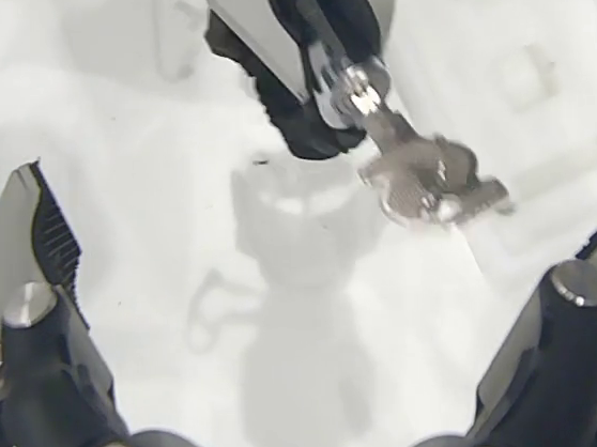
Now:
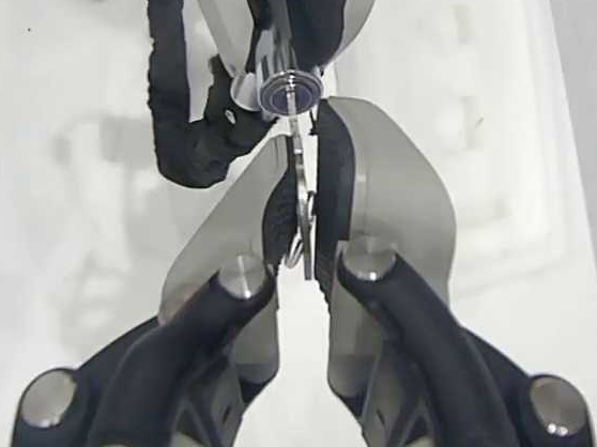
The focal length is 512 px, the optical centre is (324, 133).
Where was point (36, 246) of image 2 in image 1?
[173, 300]
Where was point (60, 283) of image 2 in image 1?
[201, 327]
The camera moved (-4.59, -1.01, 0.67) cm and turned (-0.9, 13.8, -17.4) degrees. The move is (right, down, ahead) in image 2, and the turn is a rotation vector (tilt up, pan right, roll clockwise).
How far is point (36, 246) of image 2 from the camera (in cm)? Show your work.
Match in image 1: (173, 300)
Lens distortion: small
With the camera's turn undone = (173, 300) rotated by (0.9, -13.8, 17.4) degrees = (-21, 232)
Disparity in x = -21 - 36 = -57 px
Pixels from centre = -21 - 324 = -345 px
Depth = (focal length * move right - pixels from centre * move ahead) / disparity = (512 * (-4.59) - (-345) * 0.67) / (-57) = (-2350.08 - (-231.15)) / (-57) = -2118.93 / (-57) = 37.2 cm
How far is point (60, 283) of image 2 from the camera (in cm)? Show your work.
Match in image 1: (201, 327)
Lens distortion: small
With the camera's turn undone = (201, 327) rotated by (0.9, -13.8, 17.4) degrees = (3, 268)
Disparity in x = 3 - 60 = -57 px
Pixels from centre = 3 - 324 = -321 px
Depth = (focal length * move right - pixels from centre * move ahead) / disparity = (512 * (-4.59) - (-321) * 0.67) / (-57) = (-2350.08 - (-215.07)) / (-57) = -2135.01 / (-57) = 37.5 cm
